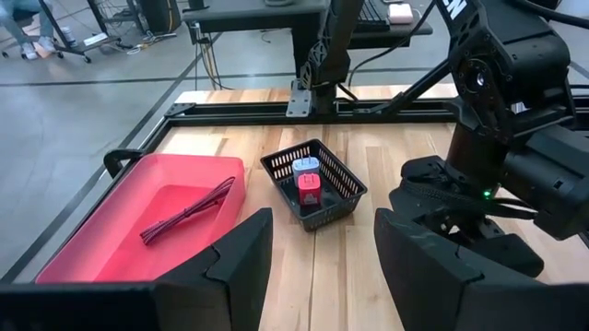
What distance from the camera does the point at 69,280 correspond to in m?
0.385

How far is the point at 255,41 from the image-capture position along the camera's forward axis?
11.666 ft

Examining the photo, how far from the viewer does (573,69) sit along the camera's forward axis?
2.404 metres

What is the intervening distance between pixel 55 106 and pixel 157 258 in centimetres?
309.1

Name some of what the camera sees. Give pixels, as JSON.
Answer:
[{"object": "maroon cable", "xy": [189, 211]}]

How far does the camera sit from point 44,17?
11.337ft

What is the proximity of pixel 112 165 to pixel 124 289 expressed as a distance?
656 mm

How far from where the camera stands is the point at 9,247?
5.077 feet

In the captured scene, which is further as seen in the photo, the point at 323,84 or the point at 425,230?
the point at 323,84

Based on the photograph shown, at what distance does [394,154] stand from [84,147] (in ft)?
7.762

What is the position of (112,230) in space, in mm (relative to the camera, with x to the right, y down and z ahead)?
(-279, 99, 457)

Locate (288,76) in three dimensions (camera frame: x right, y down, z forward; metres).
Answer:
(-0.050, -0.806, 2.729)

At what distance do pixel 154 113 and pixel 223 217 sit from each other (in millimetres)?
2355

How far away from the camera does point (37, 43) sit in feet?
11.587

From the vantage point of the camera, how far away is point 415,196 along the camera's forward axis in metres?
0.331

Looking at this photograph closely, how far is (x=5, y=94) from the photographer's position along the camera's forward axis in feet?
9.841

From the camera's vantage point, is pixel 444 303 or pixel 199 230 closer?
pixel 444 303

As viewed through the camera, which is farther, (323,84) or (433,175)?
(323,84)
